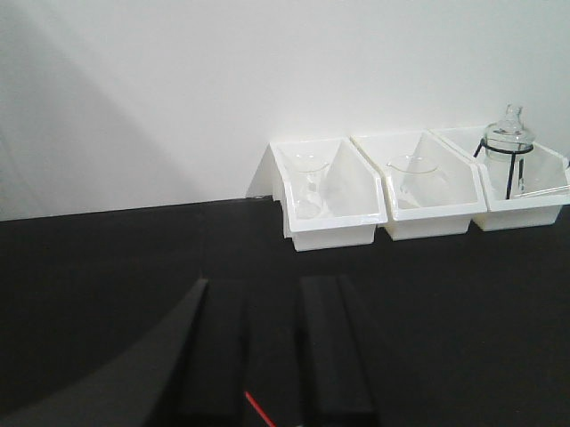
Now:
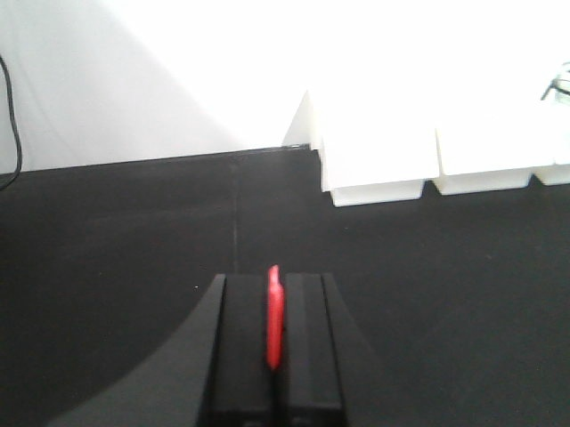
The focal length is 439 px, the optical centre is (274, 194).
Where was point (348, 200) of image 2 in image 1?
[308, 245]
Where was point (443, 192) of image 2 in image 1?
[393, 237]
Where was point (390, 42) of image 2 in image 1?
[342, 105]
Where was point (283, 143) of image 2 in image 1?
[247, 194]
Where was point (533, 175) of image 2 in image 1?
[472, 222]
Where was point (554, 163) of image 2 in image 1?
[488, 210]
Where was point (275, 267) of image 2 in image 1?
hidden
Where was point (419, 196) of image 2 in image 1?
[372, 241]
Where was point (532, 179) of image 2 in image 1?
[471, 225]
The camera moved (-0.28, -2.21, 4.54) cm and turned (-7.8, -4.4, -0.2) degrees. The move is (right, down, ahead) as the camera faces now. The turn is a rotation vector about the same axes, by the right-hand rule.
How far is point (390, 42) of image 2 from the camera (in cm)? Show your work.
Same point in image 1: (342, 105)
Lens distortion: small
With the camera's turn undone = (342, 105) rotated by (7.8, 4.4, 0.2) degrees = (381, 39)
Parallax in x = 381 − 390 = -9 px, too small to triangulate
Estimated depth ≈ 73.5 cm
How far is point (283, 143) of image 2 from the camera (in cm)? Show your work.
Same point in image 1: (247, 194)
Lens distortion: small
With the camera's turn undone = (247, 194) rotated by (7.8, 4.4, 0.2) degrees = (281, 134)
Parallax in y = 134 − 143 = -9 px, too small to triangulate
Estimated depth ≈ 82.7 cm
